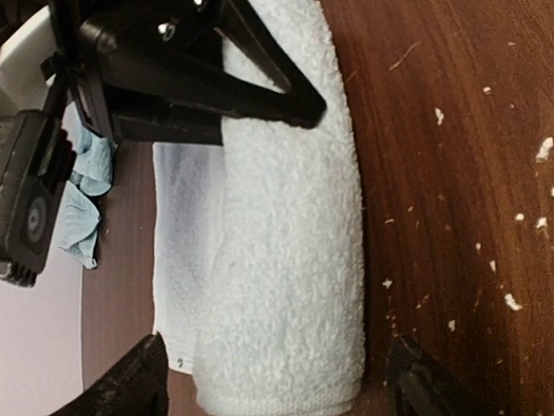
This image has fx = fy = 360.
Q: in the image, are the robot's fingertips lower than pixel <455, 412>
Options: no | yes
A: no
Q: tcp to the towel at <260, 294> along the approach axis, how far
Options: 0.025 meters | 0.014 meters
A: 0.014 meters
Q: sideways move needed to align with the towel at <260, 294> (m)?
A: 0.005 meters left
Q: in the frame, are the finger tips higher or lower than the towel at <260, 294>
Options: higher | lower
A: lower
